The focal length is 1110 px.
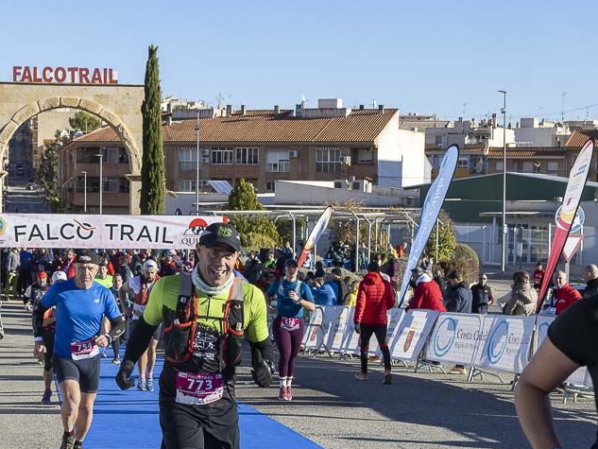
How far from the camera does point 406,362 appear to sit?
1963cm

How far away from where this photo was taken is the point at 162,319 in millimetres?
6366

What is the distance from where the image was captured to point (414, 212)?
128 ft

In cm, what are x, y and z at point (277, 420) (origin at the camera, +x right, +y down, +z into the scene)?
(-25, 231, 1311)

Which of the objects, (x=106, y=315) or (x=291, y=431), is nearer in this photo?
(x=106, y=315)

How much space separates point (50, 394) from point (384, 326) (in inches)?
199

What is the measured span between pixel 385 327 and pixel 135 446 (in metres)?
6.17

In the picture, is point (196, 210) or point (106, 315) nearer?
point (106, 315)

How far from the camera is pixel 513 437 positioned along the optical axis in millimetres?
11977

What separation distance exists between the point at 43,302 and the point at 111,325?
122cm

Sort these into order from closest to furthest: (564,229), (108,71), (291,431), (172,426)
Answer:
(172,426) < (291,431) < (564,229) < (108,71)

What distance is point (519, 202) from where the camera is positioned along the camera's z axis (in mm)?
53272

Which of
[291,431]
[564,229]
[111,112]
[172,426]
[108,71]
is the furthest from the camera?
[108,71]

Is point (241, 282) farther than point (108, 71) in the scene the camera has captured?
No

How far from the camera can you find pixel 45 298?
10.7 meters

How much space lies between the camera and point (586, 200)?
46.5m

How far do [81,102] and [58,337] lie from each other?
2168 centimetres

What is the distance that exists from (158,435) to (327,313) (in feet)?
37.1

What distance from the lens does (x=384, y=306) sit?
16.4 m

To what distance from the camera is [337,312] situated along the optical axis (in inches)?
894

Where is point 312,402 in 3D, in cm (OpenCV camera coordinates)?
(18, 237, 1488)

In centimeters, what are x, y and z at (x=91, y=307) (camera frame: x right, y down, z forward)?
(-187, 75, 990)

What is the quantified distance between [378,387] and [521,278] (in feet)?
9.62
